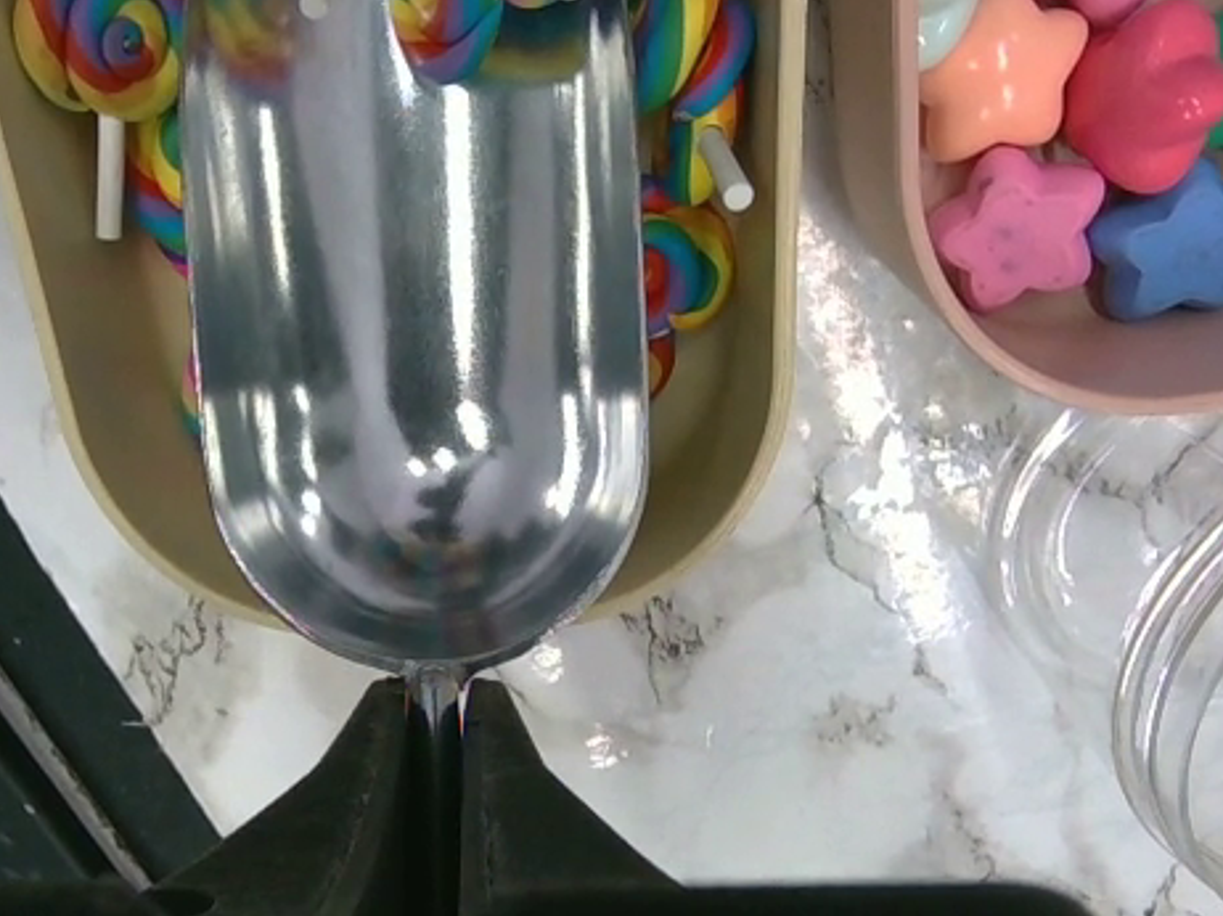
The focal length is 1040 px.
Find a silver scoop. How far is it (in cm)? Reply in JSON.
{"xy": [416, 289], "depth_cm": 12.8}
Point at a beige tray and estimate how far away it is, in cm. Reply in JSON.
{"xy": [112, 316], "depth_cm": 15.7}
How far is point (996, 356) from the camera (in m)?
0.131
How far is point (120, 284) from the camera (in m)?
0.160
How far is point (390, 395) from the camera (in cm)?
12.9
